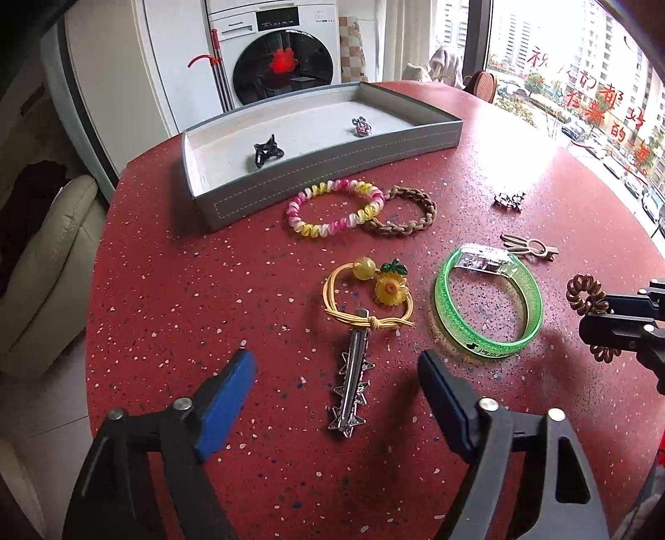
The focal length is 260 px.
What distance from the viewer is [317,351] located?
0.432ft

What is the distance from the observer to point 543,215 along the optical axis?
0.187 meters

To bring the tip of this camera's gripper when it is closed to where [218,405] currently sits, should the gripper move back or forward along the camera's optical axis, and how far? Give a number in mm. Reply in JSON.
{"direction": "back", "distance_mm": 57}

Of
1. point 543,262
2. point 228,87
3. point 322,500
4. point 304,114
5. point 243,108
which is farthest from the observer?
point 228,87

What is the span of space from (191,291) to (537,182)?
1.214 ft

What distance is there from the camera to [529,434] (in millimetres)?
54

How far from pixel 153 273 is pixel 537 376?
28.3 cm

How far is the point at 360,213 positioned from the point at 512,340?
127 millimetres

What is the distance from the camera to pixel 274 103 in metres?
0.296

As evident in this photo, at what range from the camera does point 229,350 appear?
5.27 inches

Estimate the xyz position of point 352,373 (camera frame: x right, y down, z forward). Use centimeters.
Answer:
(0.8, 4.3, 11.9)

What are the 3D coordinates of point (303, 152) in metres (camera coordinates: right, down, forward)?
(-0.033, -0.136, 0.239)

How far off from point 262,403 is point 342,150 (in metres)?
0.188

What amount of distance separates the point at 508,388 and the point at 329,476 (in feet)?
0.345

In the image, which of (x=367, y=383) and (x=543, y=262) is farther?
(x=543, y=262)

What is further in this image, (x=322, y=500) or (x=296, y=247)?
(x=296, y=247)

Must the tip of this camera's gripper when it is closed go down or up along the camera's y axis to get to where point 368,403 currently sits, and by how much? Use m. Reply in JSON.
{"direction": "down", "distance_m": 0.023}

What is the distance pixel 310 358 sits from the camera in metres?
0.129

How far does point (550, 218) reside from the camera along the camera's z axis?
0.608ft

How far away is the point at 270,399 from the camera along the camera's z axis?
0.388 feet

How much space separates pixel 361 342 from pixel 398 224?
0.096 m

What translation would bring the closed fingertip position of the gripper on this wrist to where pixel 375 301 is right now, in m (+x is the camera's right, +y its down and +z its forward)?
(0.023, -0.025, 0.015)

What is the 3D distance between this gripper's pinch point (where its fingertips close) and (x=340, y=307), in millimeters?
26

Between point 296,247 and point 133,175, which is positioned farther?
point 133,175

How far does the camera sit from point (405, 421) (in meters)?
0.108

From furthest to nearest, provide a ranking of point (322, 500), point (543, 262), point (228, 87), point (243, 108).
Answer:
point (228, 87) → point (243, 108) → point (543, 262) → point (322, 500)

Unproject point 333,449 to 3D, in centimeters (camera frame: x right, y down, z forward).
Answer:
(-0.1, 7.8, 10.3)
